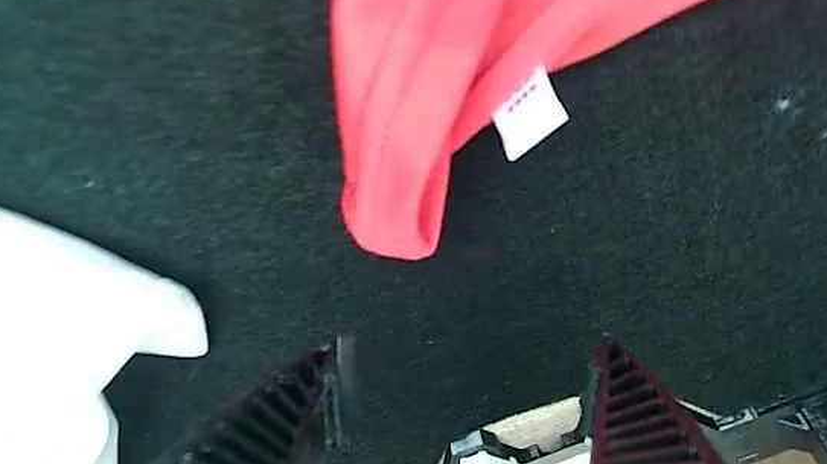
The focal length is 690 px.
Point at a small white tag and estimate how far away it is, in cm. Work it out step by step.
Location: (527, 113)
Opposite edges: (499, 133), (555, 91)
Apparent span = sqrt((555 - 499)^2 + (133 - 91)^2) = 70 px
True span: about 1.6 cm
Distance from the camera = focal length * true span / apparent span = 690 * 1.6 / 70 = 15.8 cm
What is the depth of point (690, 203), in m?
0.192
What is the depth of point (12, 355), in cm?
19.1
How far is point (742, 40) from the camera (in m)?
0.161
